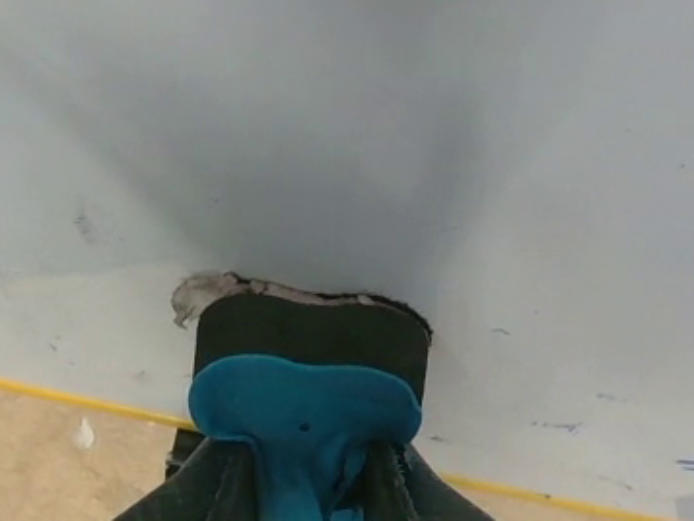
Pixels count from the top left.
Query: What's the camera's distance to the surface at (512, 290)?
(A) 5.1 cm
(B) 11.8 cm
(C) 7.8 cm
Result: B
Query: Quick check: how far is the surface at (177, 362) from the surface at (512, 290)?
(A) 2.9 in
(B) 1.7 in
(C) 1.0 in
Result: A
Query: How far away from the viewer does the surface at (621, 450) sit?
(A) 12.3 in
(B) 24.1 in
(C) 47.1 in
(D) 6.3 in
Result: D
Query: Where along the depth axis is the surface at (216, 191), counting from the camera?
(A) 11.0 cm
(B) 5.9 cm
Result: A
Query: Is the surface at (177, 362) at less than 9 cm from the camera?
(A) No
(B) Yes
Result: A
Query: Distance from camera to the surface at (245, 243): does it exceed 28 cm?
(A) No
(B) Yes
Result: A
